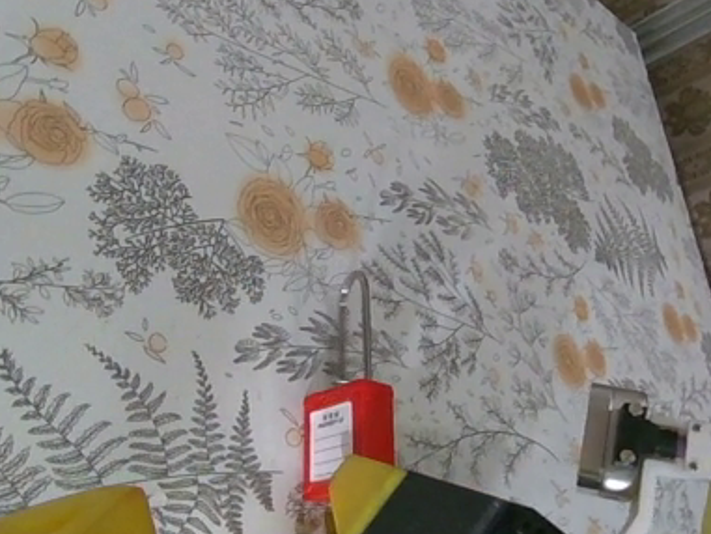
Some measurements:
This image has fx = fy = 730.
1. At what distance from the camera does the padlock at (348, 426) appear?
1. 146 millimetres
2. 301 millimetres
2
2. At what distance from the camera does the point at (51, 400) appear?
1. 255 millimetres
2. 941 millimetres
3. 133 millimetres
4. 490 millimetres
1
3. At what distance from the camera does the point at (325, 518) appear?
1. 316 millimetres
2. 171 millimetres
1
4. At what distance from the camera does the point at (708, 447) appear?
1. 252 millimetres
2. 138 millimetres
1
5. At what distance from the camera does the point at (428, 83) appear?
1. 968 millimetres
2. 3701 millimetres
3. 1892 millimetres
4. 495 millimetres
4
